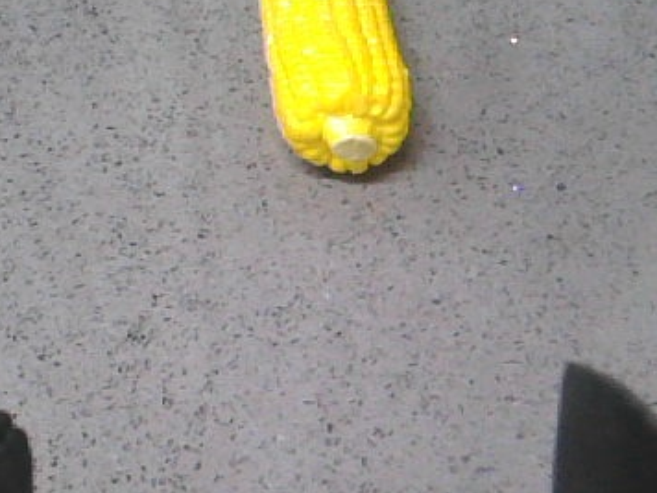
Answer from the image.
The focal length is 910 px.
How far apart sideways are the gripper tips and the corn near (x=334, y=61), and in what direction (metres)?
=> right by 0.014 m
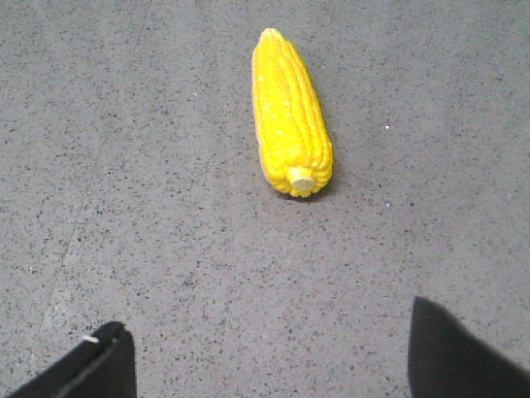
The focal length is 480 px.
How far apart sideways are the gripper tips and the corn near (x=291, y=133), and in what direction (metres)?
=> right by 0.013 m
